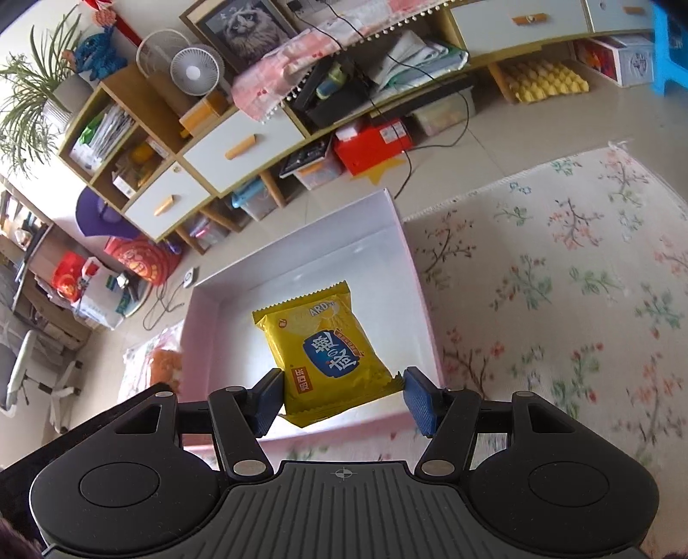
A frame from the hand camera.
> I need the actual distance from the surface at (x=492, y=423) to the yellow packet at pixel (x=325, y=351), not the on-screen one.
That's roughly 0.081 meters.
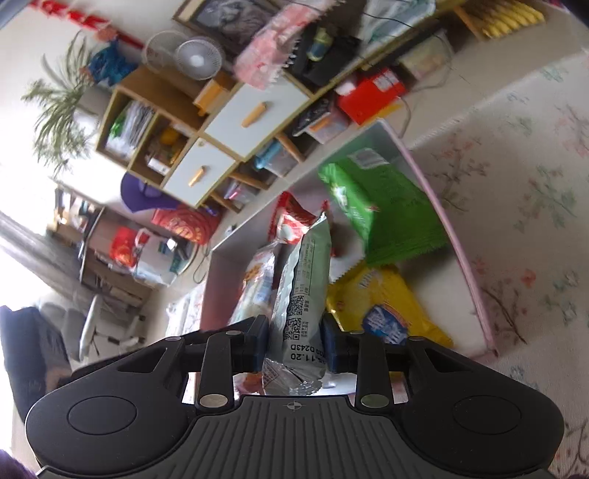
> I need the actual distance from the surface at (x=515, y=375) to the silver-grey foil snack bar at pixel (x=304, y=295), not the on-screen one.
That's roughly 0.125 meters.
